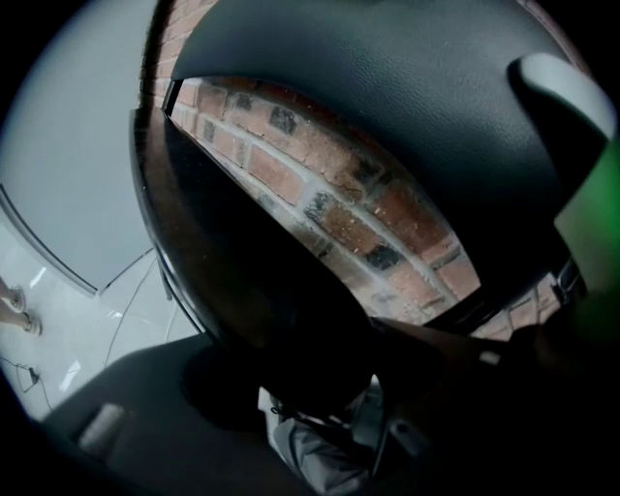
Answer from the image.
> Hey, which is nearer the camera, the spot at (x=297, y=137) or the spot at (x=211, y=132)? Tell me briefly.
The spot at (x=297, y=137) sits closer.
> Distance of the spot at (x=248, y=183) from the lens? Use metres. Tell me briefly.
It's about 0.208 m away.
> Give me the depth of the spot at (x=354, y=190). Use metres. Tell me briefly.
I'd estimate 0.142 m.
